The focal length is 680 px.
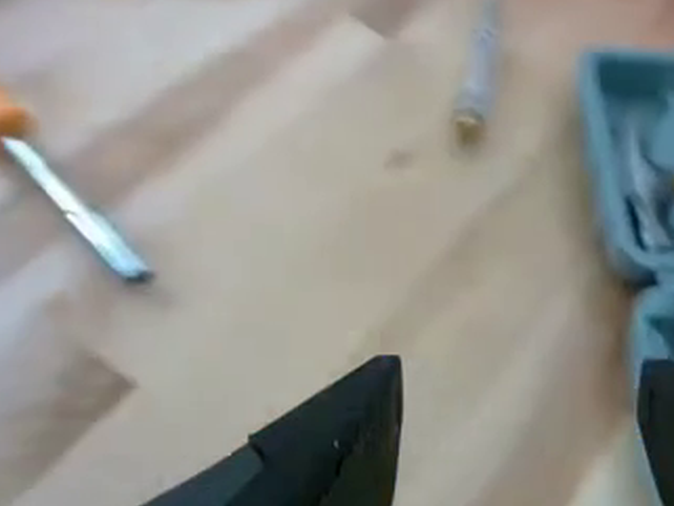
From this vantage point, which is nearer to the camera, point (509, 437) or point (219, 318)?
point (509, 437)

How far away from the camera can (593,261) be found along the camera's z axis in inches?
10.65

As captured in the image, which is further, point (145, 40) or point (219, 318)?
point (145, 40)

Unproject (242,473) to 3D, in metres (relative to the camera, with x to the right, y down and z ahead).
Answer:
(-0.009, 0.021, 0.068)

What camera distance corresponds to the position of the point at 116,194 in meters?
0.283

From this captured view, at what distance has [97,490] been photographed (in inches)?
8.82

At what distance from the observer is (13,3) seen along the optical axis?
1.106ft

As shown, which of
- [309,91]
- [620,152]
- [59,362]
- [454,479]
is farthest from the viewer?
[309,91]

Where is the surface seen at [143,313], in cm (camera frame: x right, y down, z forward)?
(-6.6, 2.2, 25.6)

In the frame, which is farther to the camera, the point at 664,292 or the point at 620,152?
the point at 620,152

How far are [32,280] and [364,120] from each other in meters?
0.143

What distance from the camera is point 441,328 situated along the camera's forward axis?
25.4 centimetres

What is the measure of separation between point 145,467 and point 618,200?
197 mm

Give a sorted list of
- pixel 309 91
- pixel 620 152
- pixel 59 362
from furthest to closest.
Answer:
1. pixel 309 91
2. pixel 620 152
3. pixel 59 362

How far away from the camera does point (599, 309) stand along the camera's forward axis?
0.850ft

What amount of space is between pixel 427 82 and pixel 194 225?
12.8 centimetres

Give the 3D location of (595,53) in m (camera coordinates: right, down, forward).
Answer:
(0.120, -0.093, 0.302)

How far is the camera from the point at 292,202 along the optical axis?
0.929ft

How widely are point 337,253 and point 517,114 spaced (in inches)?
4.55

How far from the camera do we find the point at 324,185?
0.288 m

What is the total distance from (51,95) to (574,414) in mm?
247

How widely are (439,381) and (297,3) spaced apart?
20.6 centimetres

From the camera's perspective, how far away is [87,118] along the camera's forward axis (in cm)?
30.3
